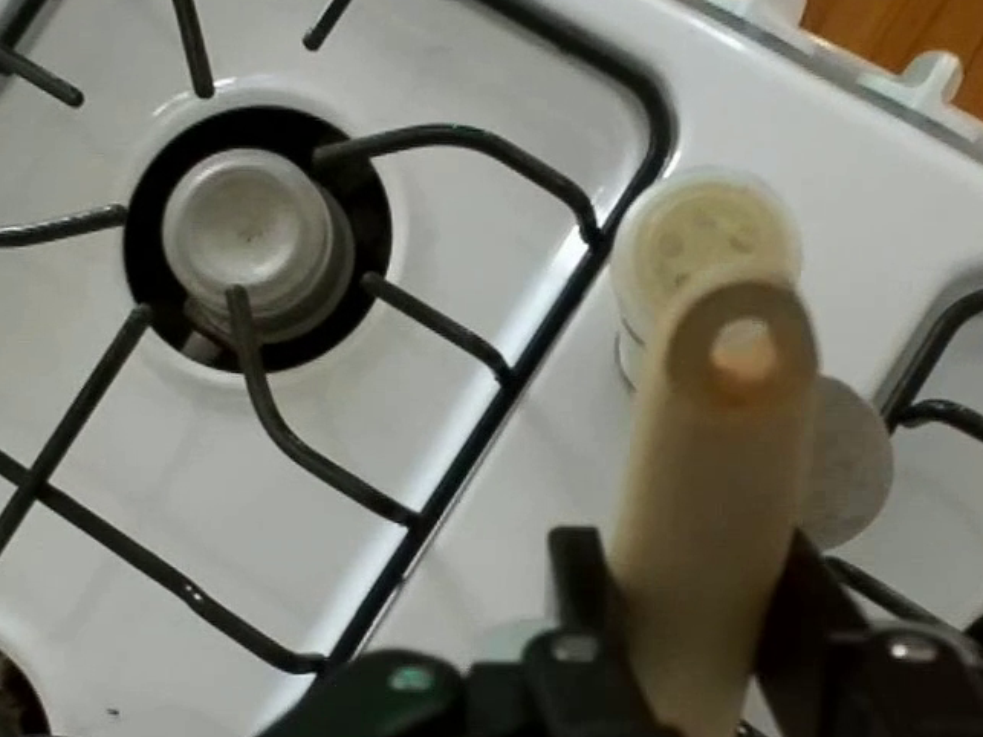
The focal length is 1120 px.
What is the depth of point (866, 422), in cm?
27.2
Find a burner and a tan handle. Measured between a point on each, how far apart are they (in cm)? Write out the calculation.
Burner: at (251, 224), depth ≈ 39.8 cm
Tan handle: at (720, 450), depth ≈ 13.2 cm
Gap across the image ≈ 13.8 cm
Depth gap = 39.8 − 13.2 = 26.6 cm
Straight-line distance = √(gap across the image² + depth gap²) = √(13.8² + 26.6²) = 30.0 cm
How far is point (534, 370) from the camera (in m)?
0.377
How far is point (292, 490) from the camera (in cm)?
39.3
